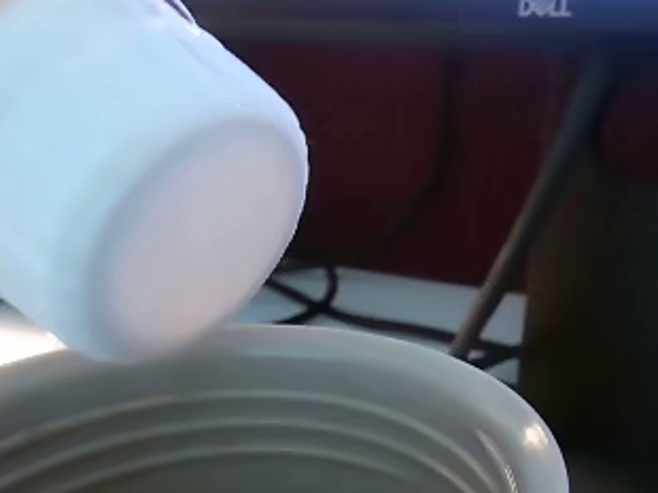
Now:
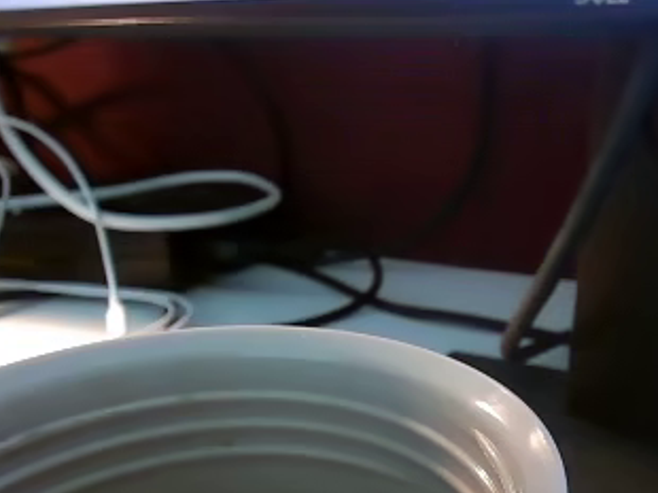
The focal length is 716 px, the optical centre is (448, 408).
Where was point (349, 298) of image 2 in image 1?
[303, 307]
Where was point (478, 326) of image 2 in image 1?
[427, 337]
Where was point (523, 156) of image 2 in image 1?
[480, 169]
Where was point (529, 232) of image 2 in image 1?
[479, 245]
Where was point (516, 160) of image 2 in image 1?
[474, 173]
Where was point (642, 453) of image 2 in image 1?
[587, 468]
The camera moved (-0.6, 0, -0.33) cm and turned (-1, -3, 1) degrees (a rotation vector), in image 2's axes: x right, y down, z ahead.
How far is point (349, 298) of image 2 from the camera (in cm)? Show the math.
In image 1: (303, 307)
Lens distortion: small
Corrected for the turn = (303, 307) rotated by (1, 3, -1) degrees = (340, 297)
Parallax in x = 340 - 349 = -9 px, too small to triangulate
Depth ≈ 44.7 cm
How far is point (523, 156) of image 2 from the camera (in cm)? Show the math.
In image 1: (480, 169)
Lens distortion: small
Corrected for the turn = (480, 169) rotated by (1, 3, -1) degrees = (514, 153)
Parallax in x = 514 - 523 = -9 px, too small to triangulate
Depth ≈ 46.0 cm
